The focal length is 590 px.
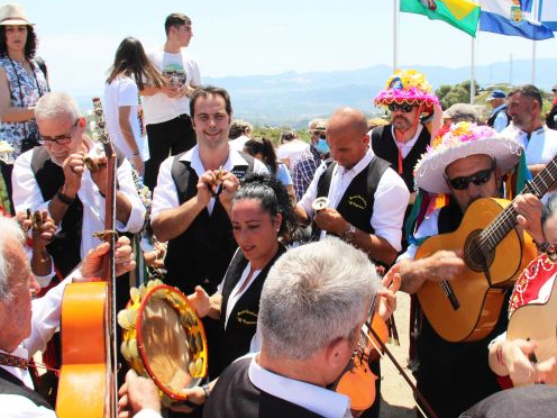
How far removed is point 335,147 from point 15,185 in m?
2.02

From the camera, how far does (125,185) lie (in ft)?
12.2

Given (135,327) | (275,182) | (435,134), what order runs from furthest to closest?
1. (435,134)
2. (275,182)
3. (135,327)

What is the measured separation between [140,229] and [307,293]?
2254mm

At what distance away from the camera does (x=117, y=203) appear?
3517 millimetres

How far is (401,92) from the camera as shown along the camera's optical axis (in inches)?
197

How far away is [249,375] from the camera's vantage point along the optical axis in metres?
1.81

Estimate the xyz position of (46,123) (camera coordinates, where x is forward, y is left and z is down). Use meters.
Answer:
(3.51, 1.36, -0.51)

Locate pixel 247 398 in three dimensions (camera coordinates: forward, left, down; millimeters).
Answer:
(1753, 91, 558)

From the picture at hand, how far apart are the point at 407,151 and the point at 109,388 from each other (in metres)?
3.43

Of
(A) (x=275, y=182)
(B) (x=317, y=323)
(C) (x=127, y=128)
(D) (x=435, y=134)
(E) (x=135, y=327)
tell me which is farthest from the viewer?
(C) (x=127, y=128)

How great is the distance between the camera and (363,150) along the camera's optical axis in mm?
3858

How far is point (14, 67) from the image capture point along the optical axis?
5.17 m

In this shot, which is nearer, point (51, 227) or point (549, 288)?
point (549, 288)

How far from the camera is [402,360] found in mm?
5064

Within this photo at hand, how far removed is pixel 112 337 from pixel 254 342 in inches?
25.8

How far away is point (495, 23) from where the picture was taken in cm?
1350

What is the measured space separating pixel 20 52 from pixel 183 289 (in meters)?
2.87

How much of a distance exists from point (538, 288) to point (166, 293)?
65.5 inches

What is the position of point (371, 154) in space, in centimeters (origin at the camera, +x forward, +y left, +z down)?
(391, -62, -36)

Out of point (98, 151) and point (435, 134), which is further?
point (435, 134)

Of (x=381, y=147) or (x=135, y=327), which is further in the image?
(x=381, y=147)

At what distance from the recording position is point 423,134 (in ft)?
16.6
